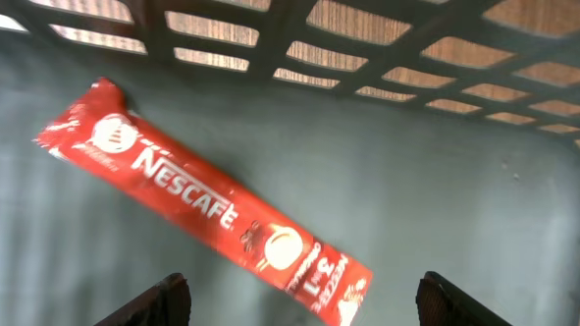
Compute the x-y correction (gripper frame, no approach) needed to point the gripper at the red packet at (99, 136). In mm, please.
left by 88mm, up by 28mm
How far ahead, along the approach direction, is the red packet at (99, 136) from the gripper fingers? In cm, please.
5.8cm
